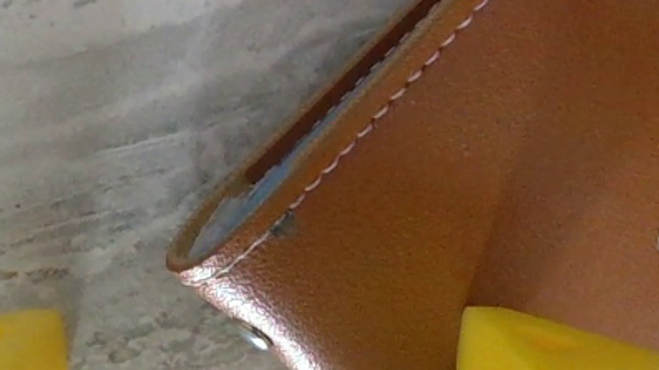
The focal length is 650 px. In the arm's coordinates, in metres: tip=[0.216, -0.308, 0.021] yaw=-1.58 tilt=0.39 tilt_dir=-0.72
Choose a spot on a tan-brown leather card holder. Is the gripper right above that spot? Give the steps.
Tan-brown leather card holder: pixel (571, 90)
Going straight down, the gripper lands at: (259, 343)
Offset right in the image ≈ 0.039 m
Offset up in the image ≈ 0.036 m
Image right, in the arm's axes = (cos(yaw), sin(yaw)) = (cos(-1.58), sin(-1.58)) = (-0.009, -1.000)
Image up, in the arm's axes = (-sin(yaw), cos(yaw)) = (1.000, -0.009)
Move = offset right × image right + offset up × image up = 0.039 × (-0.009, -1.000) + 0.036 × (1.000, -0.009) = (0.036, -0.039) m
New position = tip + move = (0.216, -0.308) + (0.036, -0.039) = (0.252, -0.347) m
Length of the move = √(0.036² + (-0.039)²) = 0.053 m
Lined up (within 0.02 m)? 0.053 ≥ 0.02, so no
